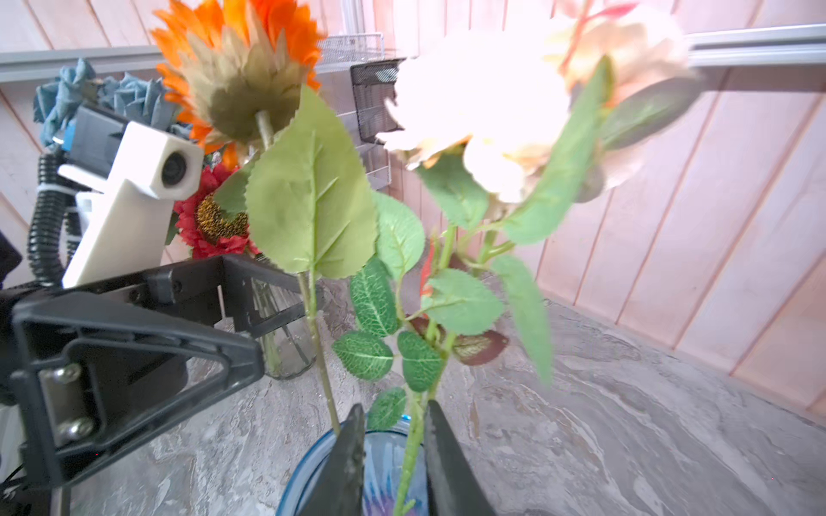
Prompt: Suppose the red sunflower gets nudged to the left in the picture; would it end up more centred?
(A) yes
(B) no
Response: B

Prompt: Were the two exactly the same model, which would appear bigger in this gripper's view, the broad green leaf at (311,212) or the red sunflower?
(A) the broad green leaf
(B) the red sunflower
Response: A

